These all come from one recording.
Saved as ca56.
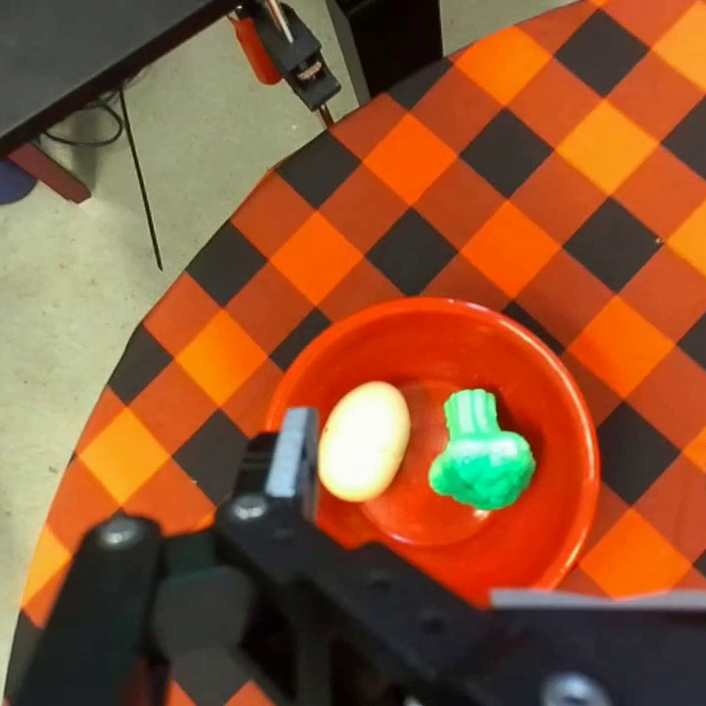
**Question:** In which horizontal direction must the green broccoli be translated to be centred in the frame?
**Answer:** left

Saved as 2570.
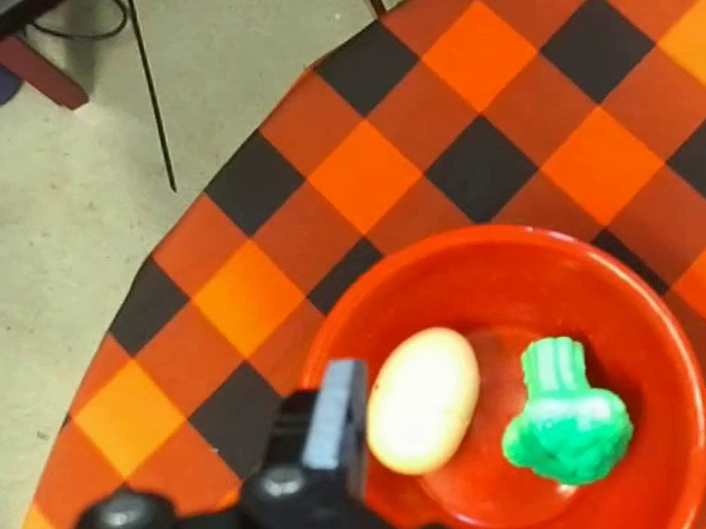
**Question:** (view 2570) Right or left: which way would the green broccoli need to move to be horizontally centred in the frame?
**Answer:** left

